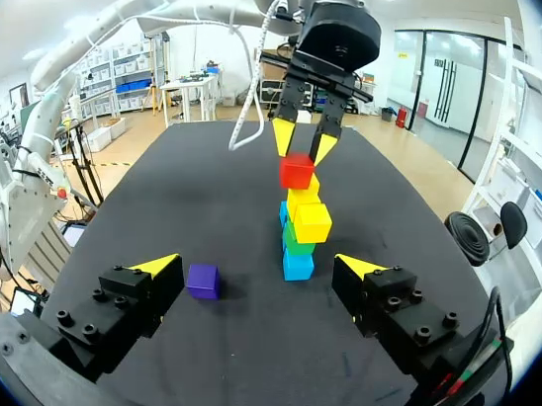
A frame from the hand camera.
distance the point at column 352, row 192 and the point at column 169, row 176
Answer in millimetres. Around 373 millimeters.
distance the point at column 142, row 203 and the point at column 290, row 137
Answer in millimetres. Around 284 millimeters.
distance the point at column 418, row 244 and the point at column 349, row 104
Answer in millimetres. Around 4448 millimeters.
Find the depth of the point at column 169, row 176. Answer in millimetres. Around 395 millimeters.
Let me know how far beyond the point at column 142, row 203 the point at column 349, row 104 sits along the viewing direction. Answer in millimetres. Around 3570 millimeters.
